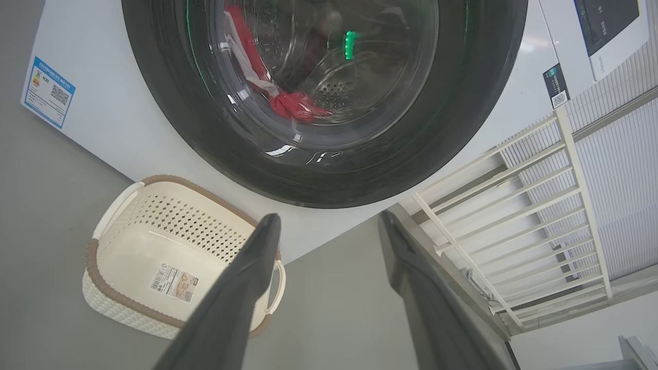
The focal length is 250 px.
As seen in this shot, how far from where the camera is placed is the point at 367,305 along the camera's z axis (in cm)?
87.7

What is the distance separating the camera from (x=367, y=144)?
1.249ft

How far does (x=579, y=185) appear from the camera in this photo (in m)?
1.19

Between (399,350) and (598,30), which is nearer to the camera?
(598,30)

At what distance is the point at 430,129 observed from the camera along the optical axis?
0.35m

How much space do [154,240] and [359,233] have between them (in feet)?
2.68

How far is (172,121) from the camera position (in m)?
0.36

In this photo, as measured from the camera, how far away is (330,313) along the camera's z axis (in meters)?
0.72

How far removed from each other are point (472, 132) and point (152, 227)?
1.884 ft

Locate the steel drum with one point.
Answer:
(334, 90)

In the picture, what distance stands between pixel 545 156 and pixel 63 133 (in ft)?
5.72

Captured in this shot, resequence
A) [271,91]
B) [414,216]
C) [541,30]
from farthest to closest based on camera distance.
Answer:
[414,216], [271,91], [541,30]

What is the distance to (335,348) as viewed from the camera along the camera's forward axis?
0.66 meters

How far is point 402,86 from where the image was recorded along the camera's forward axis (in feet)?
1.18

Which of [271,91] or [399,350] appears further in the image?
[399,350]

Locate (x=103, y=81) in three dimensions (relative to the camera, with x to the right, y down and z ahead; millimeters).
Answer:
(-343, -149, 363)

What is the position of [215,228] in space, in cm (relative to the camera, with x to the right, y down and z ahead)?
(-23.0, 9.9, 50.4)

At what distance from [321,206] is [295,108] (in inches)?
7.00
